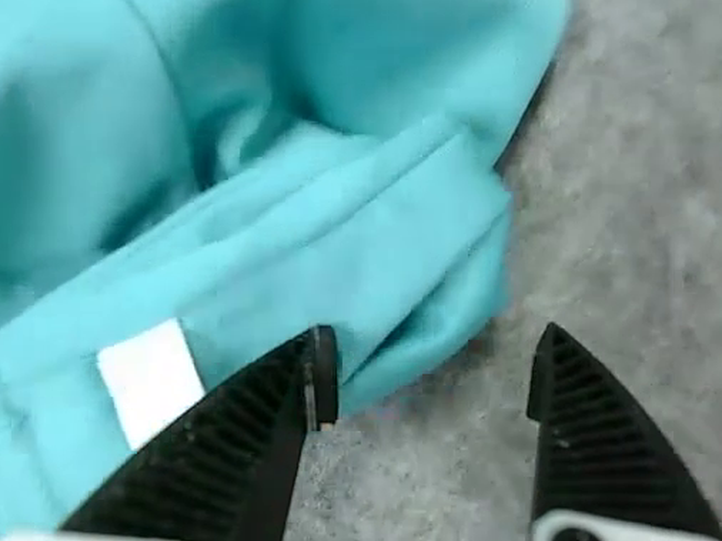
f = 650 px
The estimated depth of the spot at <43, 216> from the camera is 15.7 cm.
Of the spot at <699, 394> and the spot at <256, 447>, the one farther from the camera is the spot at <699, 394>.
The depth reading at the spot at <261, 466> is 9.6 cm.
